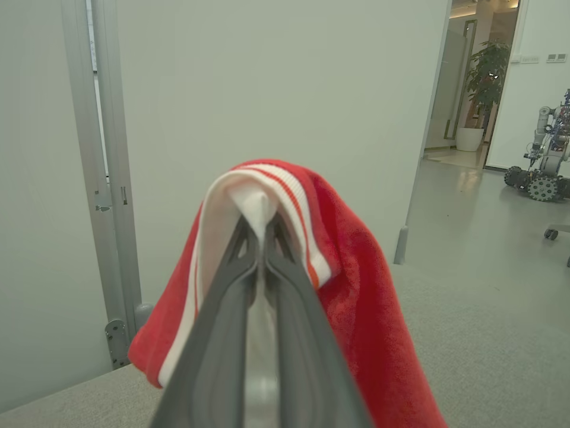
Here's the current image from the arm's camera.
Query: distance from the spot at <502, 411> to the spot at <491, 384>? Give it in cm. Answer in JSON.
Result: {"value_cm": 3.0}
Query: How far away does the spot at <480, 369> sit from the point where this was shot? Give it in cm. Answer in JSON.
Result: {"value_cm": 38.5}
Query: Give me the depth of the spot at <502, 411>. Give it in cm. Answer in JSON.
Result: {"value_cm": 35.2}
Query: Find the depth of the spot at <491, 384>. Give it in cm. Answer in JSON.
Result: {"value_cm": 37.3}
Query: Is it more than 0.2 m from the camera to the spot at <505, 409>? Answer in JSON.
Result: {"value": true}
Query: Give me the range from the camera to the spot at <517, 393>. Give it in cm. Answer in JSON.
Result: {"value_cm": 36.6}
